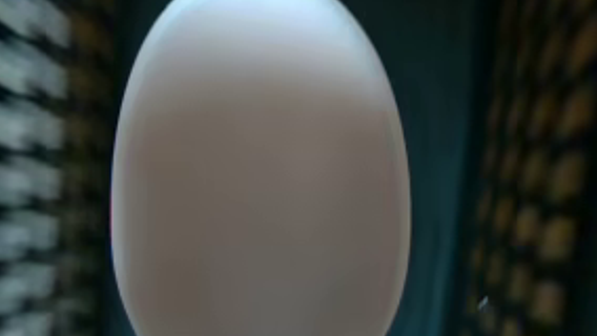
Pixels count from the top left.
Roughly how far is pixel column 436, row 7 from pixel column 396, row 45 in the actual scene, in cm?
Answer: 1.5 cm.
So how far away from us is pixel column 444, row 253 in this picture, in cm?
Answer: 20.3 cm.
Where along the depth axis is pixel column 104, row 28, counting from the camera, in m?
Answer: 0.190 m.
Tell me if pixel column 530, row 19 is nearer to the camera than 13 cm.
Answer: No.
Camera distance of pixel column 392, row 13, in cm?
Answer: 19.7 cm.
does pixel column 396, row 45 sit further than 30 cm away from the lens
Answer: No.
